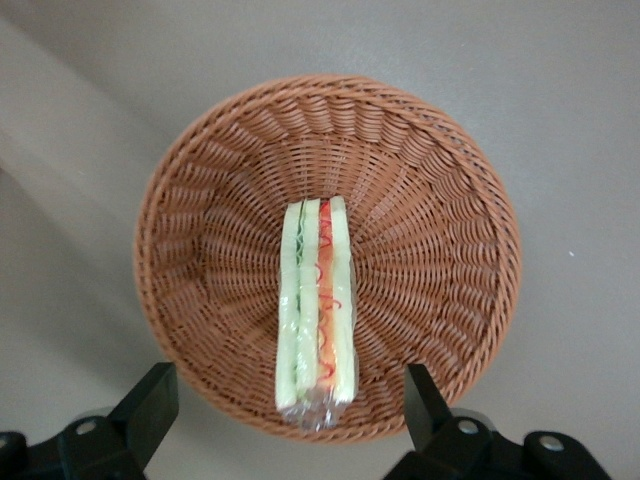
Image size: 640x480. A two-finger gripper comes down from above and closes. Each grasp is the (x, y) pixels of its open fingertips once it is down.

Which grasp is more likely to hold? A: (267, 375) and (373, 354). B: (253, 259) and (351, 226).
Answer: A

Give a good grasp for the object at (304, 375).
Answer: [[254, 328], [383, 357]]

